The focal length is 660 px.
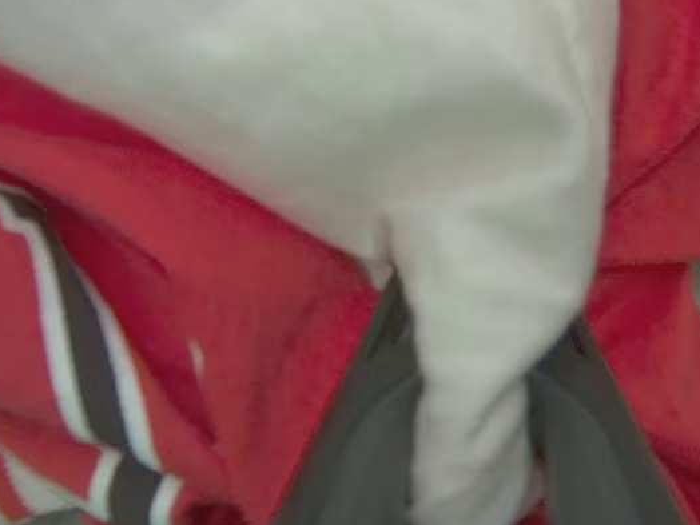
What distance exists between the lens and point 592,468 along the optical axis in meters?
0.06

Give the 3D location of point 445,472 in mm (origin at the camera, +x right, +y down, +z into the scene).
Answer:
(11, 25, 77)

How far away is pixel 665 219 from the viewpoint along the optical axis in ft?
0.34

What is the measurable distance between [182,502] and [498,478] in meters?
0.05

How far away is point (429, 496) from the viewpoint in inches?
3.03

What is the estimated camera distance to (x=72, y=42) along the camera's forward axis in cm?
9.3

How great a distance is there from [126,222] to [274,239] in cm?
2.1

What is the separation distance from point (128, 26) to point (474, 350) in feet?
0.21

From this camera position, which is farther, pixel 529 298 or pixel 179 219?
pixel 179 219

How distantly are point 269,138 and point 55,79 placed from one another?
0.03 meters

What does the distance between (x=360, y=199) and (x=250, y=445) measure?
37mm

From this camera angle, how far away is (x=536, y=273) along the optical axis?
81 millimetres

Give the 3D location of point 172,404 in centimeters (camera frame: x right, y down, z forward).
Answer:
(-2.5, 2.0, 10.1)

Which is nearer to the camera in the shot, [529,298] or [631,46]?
[529,298]

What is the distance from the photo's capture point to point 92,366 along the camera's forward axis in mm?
97

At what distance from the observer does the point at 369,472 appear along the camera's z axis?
67 mm

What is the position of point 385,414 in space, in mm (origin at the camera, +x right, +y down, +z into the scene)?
(4, 17, 72)

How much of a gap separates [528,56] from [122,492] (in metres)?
0.08

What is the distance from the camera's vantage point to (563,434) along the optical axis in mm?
69

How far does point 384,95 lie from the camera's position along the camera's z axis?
0.09m
